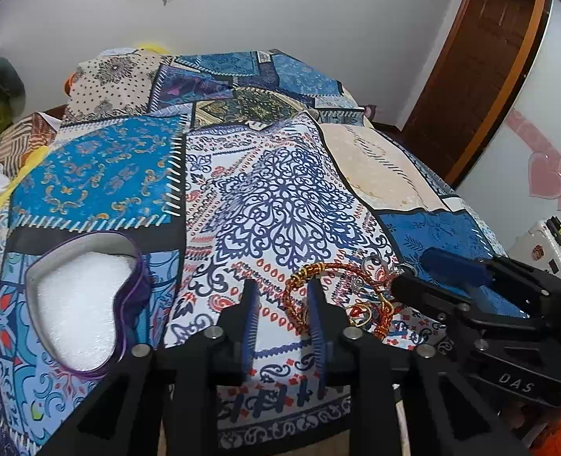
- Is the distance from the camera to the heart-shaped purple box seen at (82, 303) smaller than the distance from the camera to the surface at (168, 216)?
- Yes
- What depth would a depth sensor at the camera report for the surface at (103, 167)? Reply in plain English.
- Looks like 20.9 cm.
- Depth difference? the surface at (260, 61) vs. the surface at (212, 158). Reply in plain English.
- Close to 38.4 cm.
